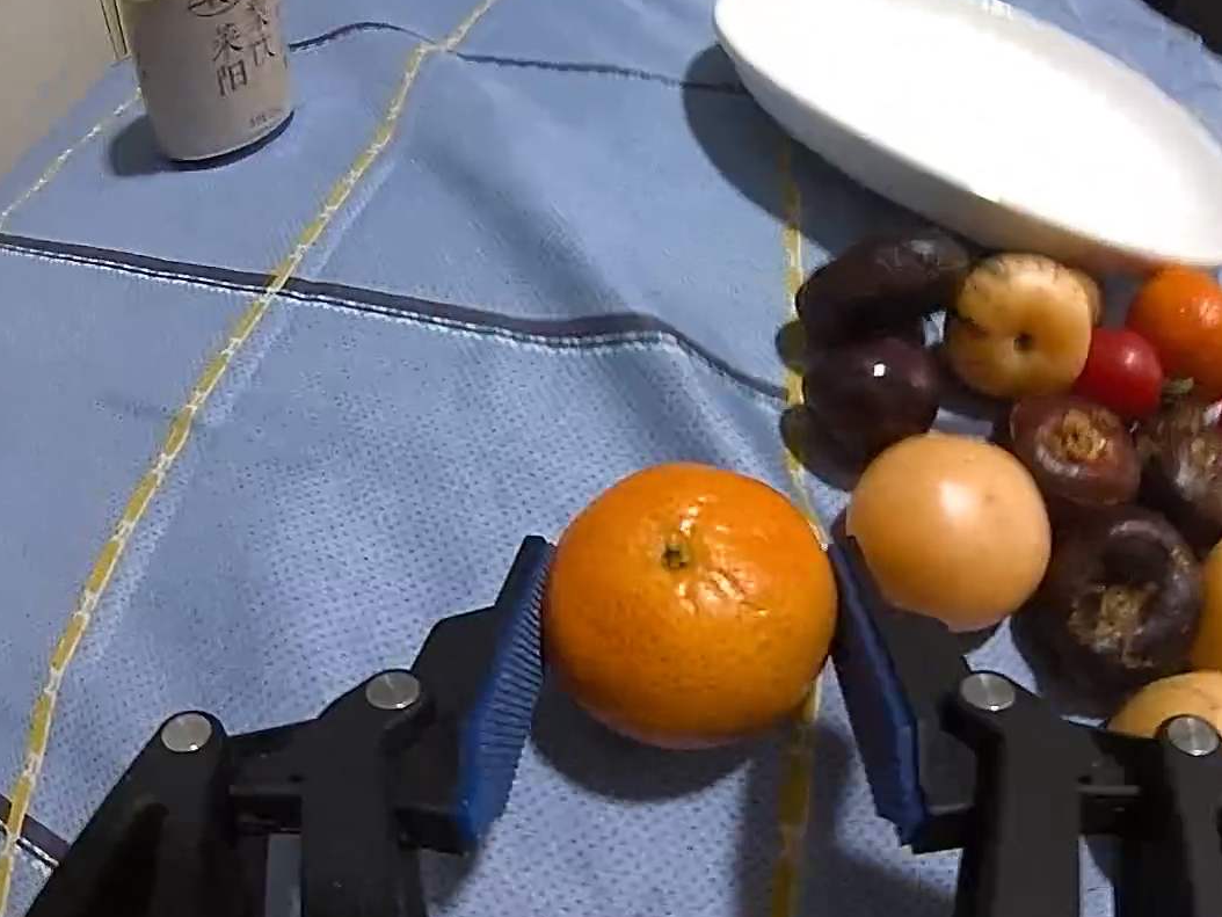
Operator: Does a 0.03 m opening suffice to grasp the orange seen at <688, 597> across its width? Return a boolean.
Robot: False
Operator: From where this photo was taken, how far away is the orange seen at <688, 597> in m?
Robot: About 0.096 m
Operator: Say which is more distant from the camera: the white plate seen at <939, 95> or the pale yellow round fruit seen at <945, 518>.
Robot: The white plate
